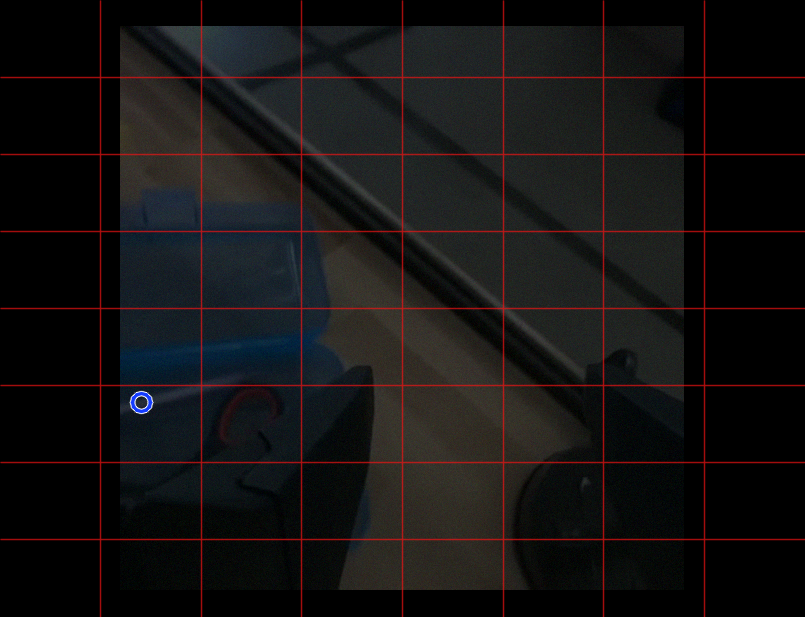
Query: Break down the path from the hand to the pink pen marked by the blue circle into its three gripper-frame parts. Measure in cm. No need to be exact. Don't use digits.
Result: Twenty-one centimetres to the left, twelve centimetres down and nineteen centimetres forward.
